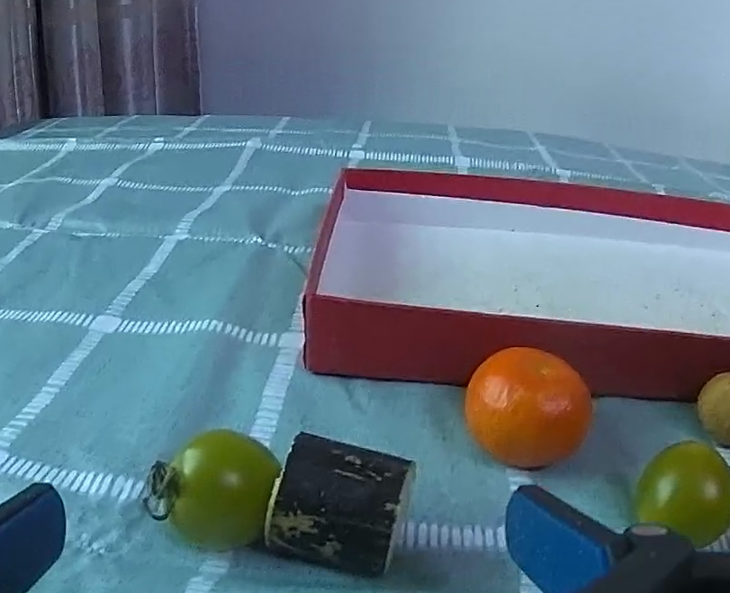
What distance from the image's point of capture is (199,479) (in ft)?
0.549

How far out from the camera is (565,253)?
1.278ft

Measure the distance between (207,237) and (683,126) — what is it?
39.46 inches

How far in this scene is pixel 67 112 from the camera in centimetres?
100.1

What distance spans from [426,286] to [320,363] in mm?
98

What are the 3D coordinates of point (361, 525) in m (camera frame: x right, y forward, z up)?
(0.000, 0.161, -0.057)

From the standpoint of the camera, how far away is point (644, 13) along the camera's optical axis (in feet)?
3.384

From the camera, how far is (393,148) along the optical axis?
0.605 meters

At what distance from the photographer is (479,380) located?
0.222 m

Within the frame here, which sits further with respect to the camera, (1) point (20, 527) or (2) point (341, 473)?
(2) point (341, 473)

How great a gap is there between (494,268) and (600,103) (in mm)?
904

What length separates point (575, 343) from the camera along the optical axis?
245mm

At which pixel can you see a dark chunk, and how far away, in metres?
[339, 516], 0.162 metres

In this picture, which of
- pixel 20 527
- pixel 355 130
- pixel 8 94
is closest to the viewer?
pixel 20 527

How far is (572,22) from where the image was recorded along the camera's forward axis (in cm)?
108.3

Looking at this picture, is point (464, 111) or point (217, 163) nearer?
point (217, 163)

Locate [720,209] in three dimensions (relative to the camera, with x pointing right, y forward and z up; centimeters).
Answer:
(24.4, 41.1, 6.1)

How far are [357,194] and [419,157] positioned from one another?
0.605 ft
